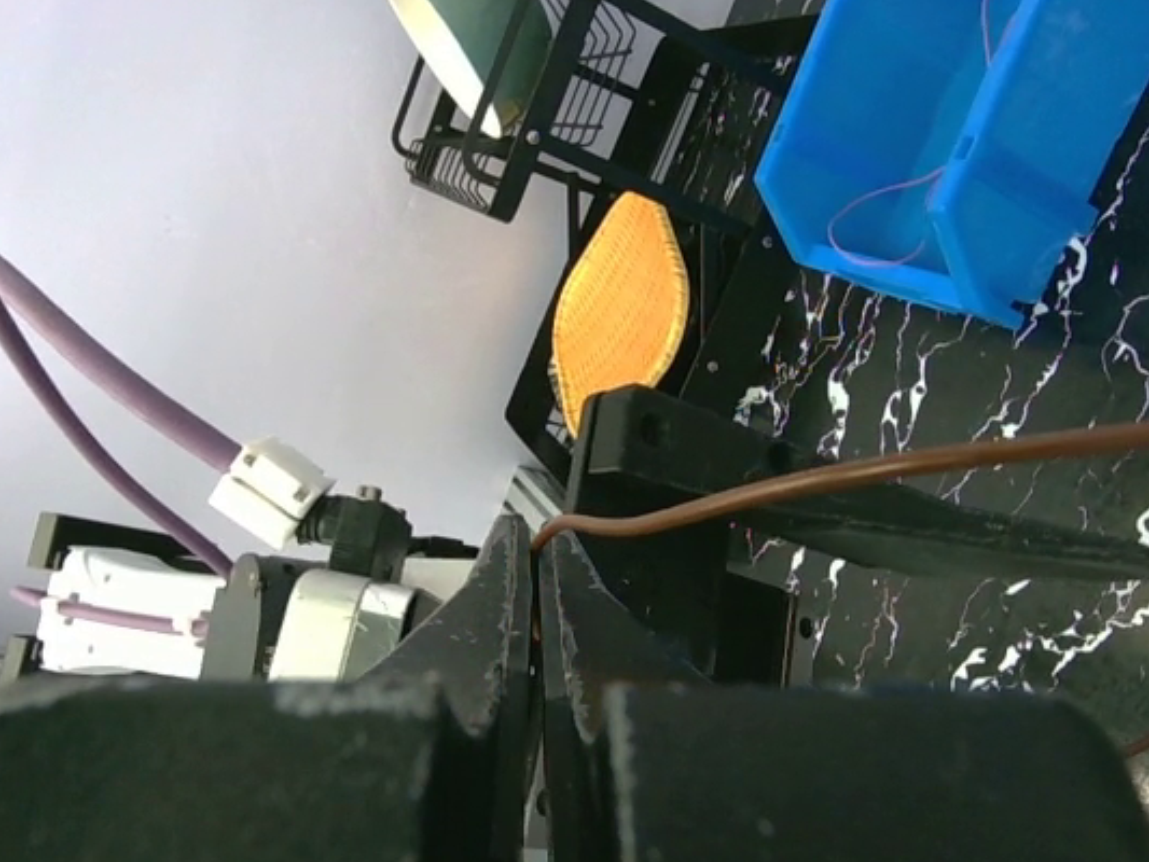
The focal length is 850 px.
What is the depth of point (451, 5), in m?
0.562
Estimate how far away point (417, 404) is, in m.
0.875
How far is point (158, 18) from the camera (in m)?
0.674
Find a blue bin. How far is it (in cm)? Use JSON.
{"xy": [897, 100], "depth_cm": 53.2}
